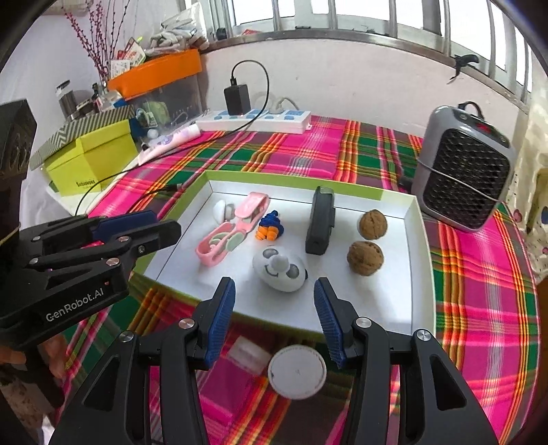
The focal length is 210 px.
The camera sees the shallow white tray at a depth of 7.0 in.
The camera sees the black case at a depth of 7.0 in.
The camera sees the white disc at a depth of 4.0 in.
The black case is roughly 0.9 in across.
